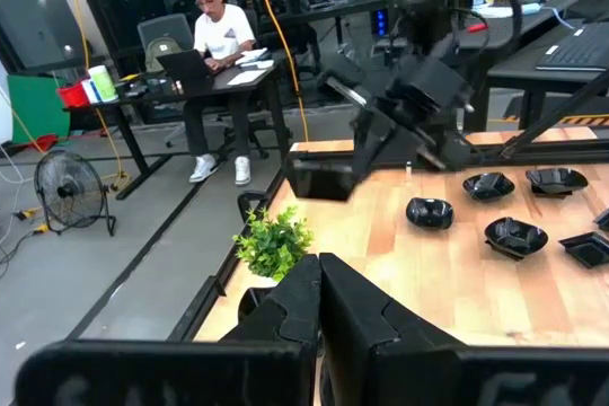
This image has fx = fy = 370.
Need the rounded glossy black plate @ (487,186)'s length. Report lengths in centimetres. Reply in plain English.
7.8cm end to end.

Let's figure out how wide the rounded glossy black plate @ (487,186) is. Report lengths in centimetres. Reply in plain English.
Probably around 5.3cm.

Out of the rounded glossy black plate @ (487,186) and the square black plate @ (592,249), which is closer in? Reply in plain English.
Pretty sure it's the square black plate.

